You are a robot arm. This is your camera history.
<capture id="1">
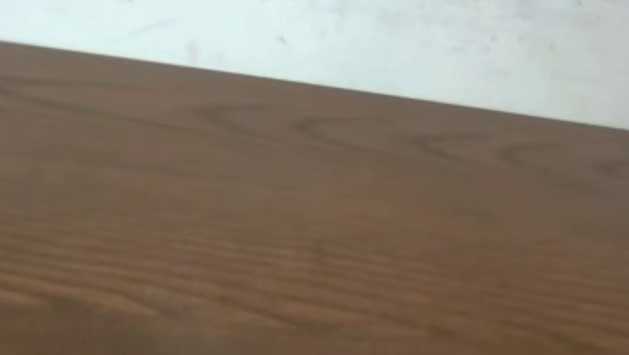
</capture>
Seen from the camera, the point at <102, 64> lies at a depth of 56 cm.
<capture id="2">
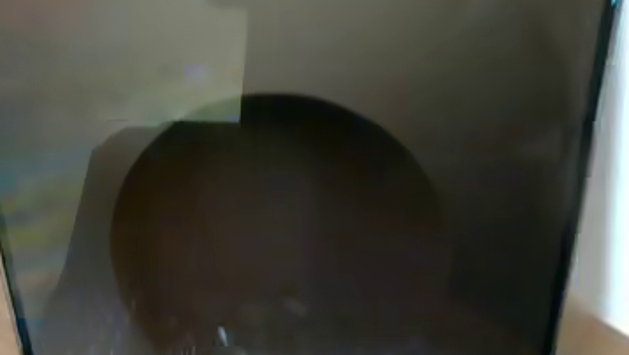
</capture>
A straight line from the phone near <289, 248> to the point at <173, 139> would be 2 cm long.
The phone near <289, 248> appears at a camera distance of 8 cm.
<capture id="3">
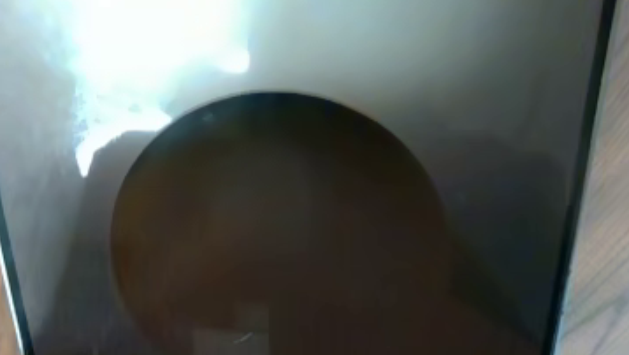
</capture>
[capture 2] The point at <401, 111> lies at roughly 8 cm from the camera.
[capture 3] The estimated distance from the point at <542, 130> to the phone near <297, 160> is 3 cm.
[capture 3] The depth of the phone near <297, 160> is 8 cm.
